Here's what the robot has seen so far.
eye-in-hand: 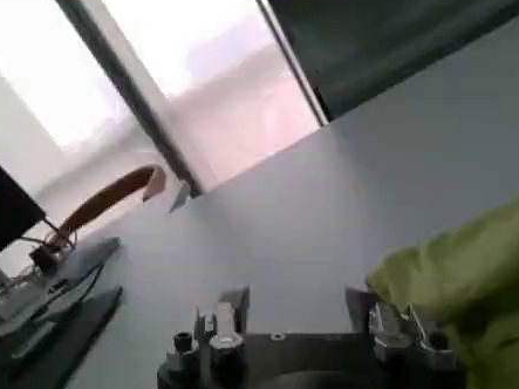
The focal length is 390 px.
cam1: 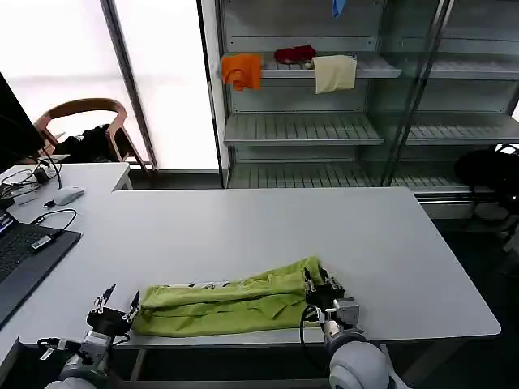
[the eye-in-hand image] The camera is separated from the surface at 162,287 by 0.45 m.
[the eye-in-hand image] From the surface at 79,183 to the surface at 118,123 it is 0.38 m.
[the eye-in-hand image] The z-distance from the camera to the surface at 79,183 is 1.95 m.
